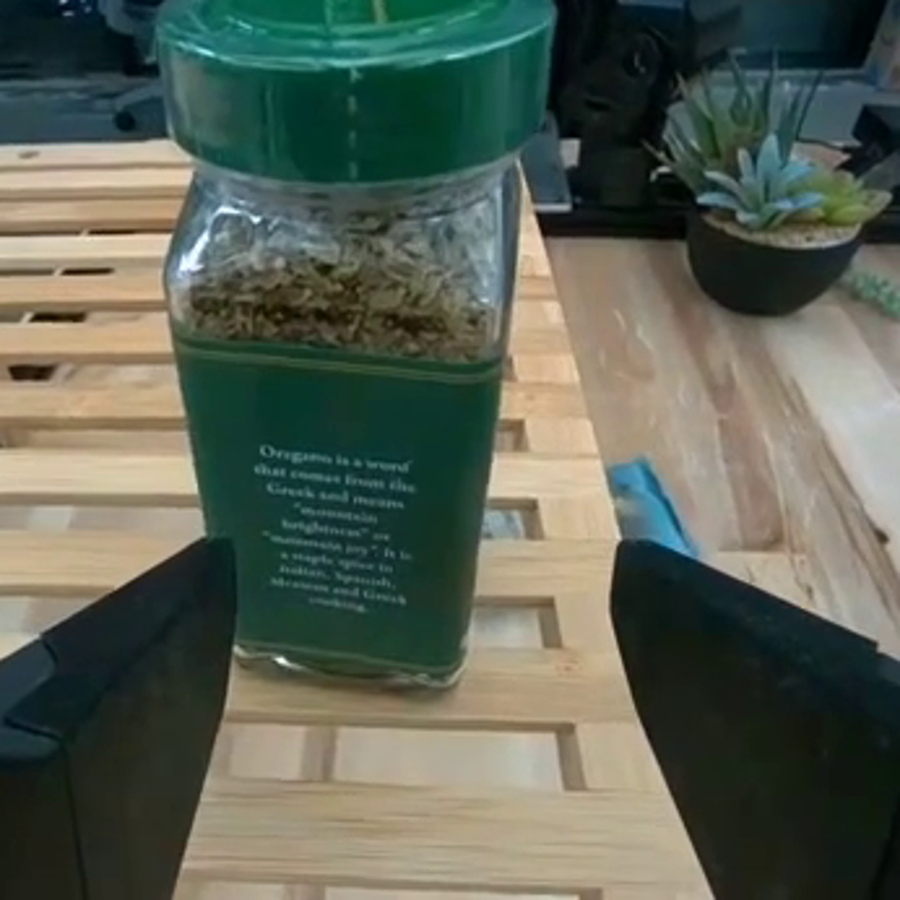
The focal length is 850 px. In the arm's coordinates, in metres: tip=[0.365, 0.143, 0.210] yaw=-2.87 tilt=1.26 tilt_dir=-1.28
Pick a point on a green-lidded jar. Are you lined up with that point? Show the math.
Green-lidded jar: pixel (349, 316)
Where the gripper would land, going straight down: (415, 789)
Error right in the picture: about -0.006 m
Error up in the picture: about 0.017 m
Picture right, in the arm's axes = (cos(yaw), sin(yaw)) = (cos(-2.87), sin(-2.87)) = (-0.963, -0.268)
Picture up, in the arm's axes = (-sin(yaw), cos(yaw)) = (0.268, -0.963)
Move = error right * picture right + error up * picture up = -0.006 * (-0.963, -0.268) + 0.017 * (0.268, -0.963) = (0.010, -0.015) m
Target = tip + move = (0.365, 0.143) + (0.010, -0.015) = (0.375, 0.128) m
Distance to move = sqrt(0.010^2 + (-0.015)^2) = 0.018 m
Lined up (within 0.02 m)? 0.018 < 0.02, so yes
